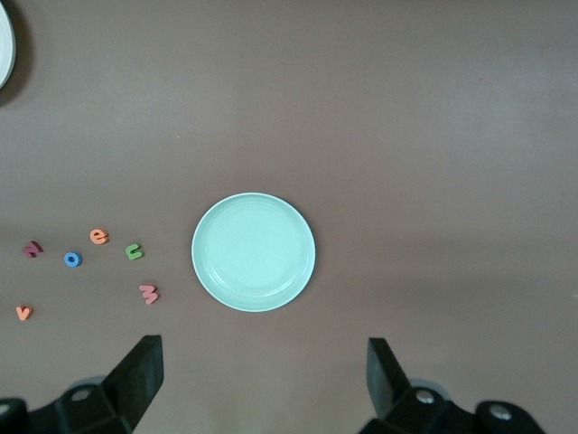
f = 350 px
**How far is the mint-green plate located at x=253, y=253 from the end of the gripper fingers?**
422 mm

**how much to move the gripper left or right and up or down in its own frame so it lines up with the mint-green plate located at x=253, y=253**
left: 48 mm / down: 47 mm

